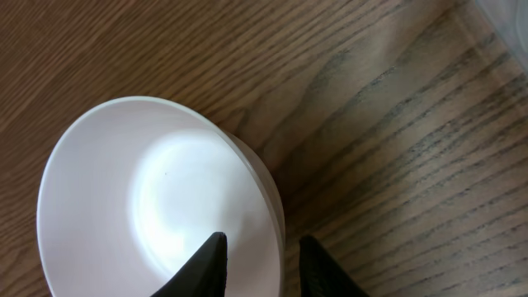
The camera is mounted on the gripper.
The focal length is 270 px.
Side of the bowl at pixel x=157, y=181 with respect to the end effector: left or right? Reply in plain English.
The bowl? left.
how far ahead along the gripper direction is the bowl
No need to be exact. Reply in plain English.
Around 2 in to go.
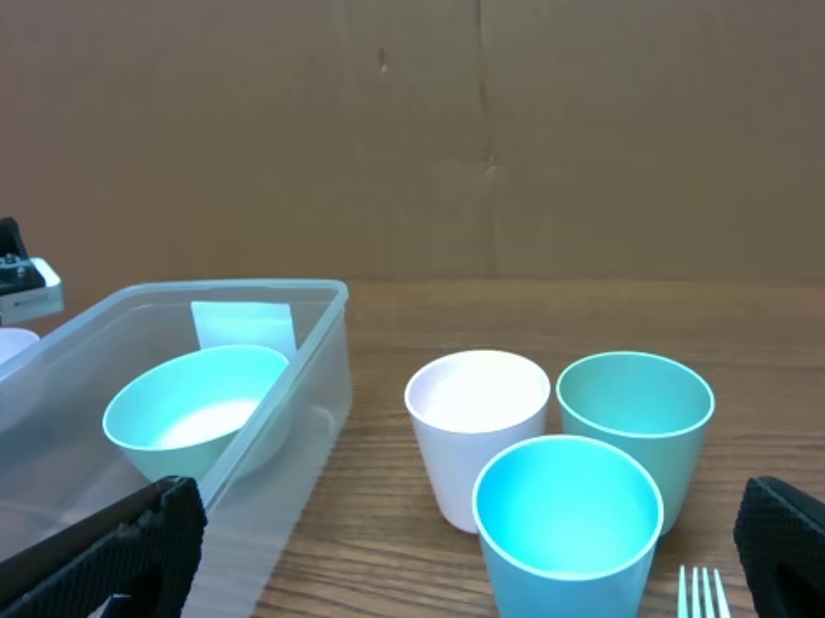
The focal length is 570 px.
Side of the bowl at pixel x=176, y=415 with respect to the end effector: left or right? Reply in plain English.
The bowl at pixel x=176, y=415? left.
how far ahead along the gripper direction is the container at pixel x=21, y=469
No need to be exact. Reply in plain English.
Around 7 in to go.
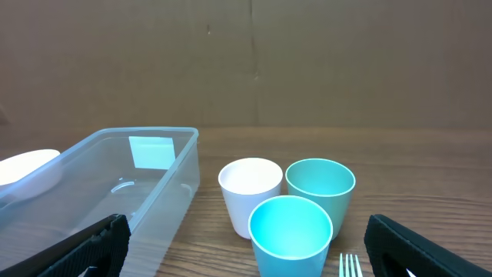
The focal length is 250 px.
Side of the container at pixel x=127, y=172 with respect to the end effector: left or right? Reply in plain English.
The container? left.
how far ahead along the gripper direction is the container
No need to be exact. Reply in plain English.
Around 12 in to go.
